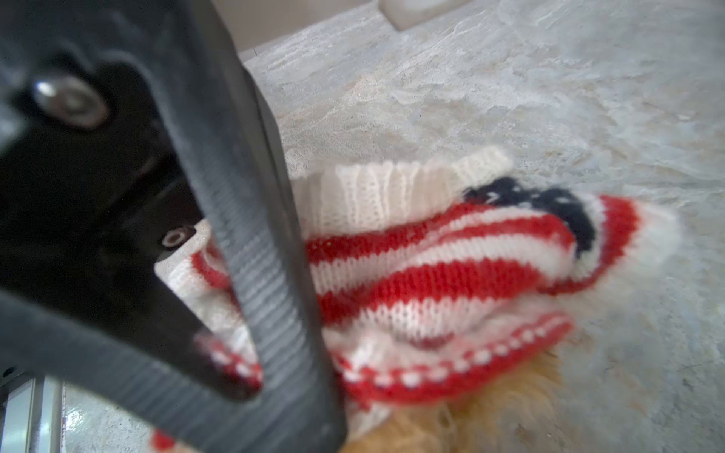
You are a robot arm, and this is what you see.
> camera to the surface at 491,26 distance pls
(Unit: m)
0.343 meters from the camera.
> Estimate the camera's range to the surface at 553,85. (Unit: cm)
It's 26.3 centimeters away.
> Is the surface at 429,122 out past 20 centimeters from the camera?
yes
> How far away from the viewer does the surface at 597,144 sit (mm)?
Close to 217 millimeters.
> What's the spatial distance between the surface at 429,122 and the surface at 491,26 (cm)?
approx 19.8 centimeters
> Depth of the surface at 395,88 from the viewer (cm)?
It's about 31.6 centimeters away.
